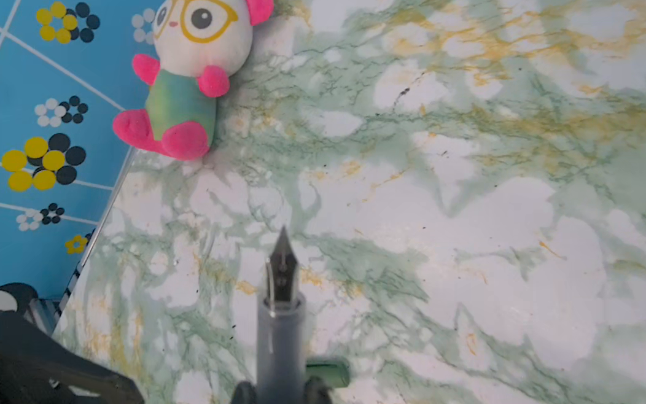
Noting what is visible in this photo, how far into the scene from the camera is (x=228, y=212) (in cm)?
40.9

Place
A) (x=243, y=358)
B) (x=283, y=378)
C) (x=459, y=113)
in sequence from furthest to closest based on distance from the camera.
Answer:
(x=243, y=358) > (x=459, y=113) > (x=283, y=378)

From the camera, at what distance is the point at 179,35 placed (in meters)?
0.385

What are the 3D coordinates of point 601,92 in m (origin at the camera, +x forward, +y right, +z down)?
(0.269, 0.166, -0.064)

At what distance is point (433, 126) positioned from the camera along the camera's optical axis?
0.317 metres

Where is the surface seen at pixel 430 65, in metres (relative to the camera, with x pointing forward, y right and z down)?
(0.329, 0.082, -0.102)

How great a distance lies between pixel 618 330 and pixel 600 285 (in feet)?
0.072

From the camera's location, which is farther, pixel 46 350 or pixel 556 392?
pixel 556 392

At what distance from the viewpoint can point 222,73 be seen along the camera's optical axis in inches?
15.58

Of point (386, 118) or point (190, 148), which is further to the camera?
point (190, 148)

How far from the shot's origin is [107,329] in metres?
0.473

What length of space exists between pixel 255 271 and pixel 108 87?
0.346 m

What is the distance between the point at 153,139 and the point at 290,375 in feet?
1.250

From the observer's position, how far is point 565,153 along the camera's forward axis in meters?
0.273

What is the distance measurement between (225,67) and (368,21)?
14.5cm

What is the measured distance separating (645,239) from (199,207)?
35.6cm

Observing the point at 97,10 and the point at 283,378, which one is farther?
the point at 97,10

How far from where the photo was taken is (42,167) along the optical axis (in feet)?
1.660

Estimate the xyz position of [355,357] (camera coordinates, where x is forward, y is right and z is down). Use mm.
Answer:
(316, 22, 105)

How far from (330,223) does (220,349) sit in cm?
15.4

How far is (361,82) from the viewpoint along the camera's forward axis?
35.7 centimetres

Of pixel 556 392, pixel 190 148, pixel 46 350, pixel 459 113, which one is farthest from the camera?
pixel 190 148

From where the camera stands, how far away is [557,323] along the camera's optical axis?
26.0 centimetres
